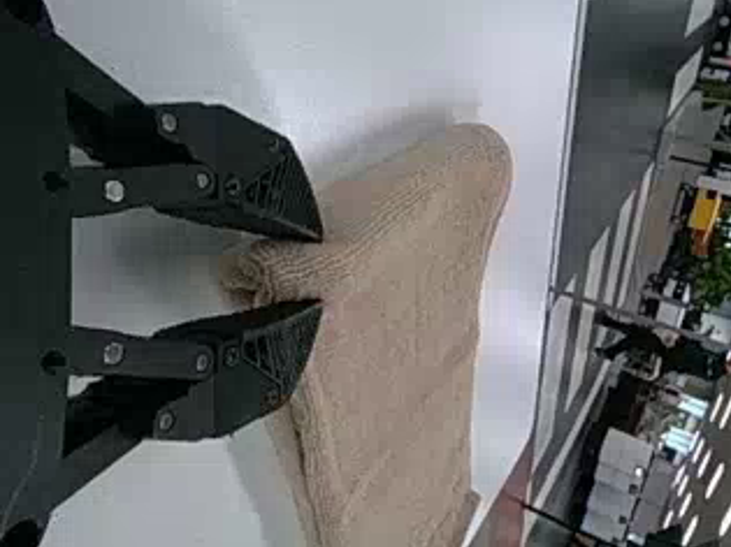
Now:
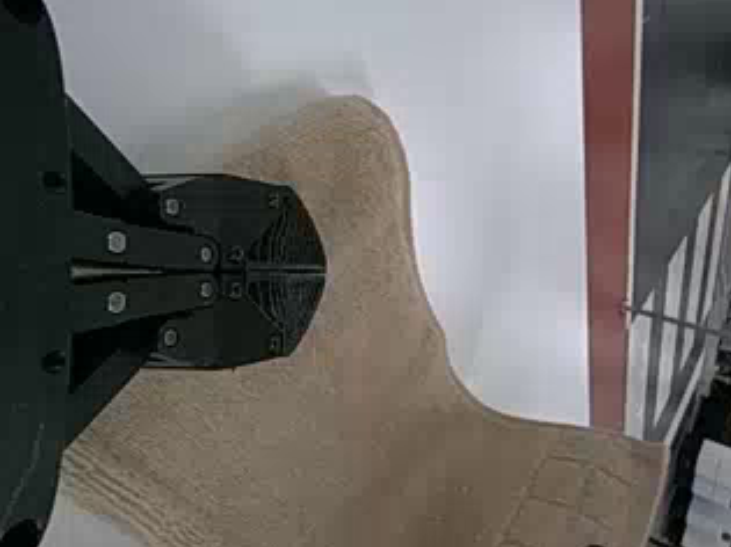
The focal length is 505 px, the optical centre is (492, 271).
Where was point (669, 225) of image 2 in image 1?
[594, 214]
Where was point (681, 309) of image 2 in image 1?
[598, 297]
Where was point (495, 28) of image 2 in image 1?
out of view
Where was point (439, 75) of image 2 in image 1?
out of view
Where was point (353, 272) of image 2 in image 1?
out of view
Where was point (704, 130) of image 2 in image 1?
[632, 125]
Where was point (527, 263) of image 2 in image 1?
[514, 86]
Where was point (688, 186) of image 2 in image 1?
[613, 177]
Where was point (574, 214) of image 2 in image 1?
[562, 57]
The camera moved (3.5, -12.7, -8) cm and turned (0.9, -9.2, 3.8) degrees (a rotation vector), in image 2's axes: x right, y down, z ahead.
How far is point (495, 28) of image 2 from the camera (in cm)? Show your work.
Match in image 1: out of view, so can't triangulate
Depth by eye ≈ 33.1 cm
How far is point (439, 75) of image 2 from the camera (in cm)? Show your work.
Match in image 1: out of view, so can't triangulate
Depth by eye ≈ 30.2 cm
